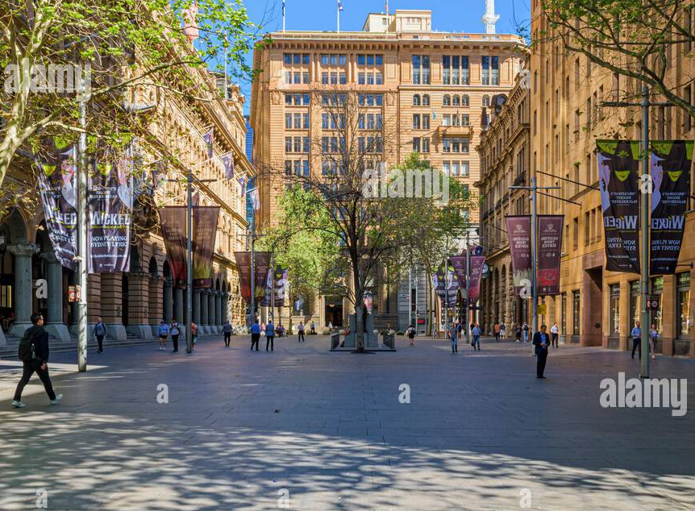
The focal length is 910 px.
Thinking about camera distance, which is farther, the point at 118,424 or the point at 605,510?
the point at 118,424

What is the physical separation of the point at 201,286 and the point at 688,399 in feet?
108

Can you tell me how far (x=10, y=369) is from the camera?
28.0 m

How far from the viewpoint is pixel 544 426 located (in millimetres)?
14390

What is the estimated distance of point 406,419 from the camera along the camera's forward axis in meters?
15.4

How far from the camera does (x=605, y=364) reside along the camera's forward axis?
33620 millimetres

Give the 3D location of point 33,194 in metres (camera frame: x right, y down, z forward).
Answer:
(-12.60, -2.47, 37.35)

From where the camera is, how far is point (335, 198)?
44120mm

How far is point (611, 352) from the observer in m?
44.7

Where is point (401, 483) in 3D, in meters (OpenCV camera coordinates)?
(0.56, 2.36, 9.48)

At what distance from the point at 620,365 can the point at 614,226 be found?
7.09m

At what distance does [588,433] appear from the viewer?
13652mm

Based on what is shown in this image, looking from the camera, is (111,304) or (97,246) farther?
(111,304)

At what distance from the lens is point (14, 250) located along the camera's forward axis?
39.0 metres

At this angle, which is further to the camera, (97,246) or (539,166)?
(539,166)

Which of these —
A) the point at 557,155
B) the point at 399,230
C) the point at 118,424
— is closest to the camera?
the point at 118,424

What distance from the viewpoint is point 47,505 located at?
8.44m

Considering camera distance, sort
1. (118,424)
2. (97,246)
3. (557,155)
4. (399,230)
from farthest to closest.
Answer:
(557,155)
(399,230)
(97,246)
(118,424)

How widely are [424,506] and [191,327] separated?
37361 millimetres

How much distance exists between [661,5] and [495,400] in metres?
9.41

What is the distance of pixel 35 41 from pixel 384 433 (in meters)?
13.0

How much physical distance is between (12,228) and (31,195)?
2.62 metres

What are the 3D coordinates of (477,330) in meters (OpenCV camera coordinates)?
(7.53, 4.31, 52.25)
